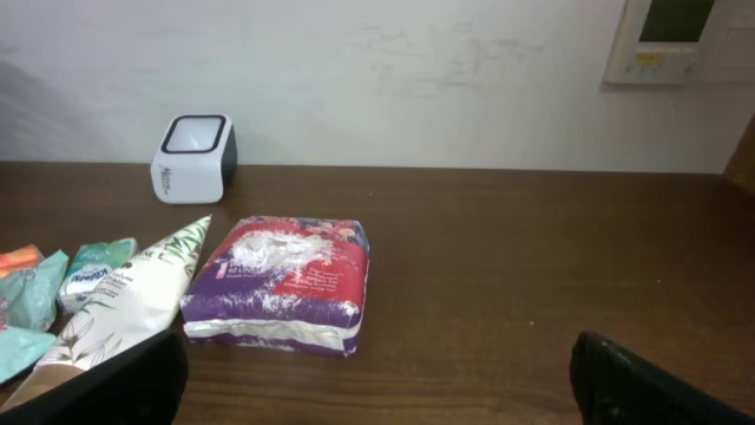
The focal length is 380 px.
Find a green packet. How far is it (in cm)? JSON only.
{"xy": [100, 257], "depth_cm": 35.5}
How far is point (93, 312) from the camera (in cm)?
27.4
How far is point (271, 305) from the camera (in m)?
0.28
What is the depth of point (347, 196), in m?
0.54
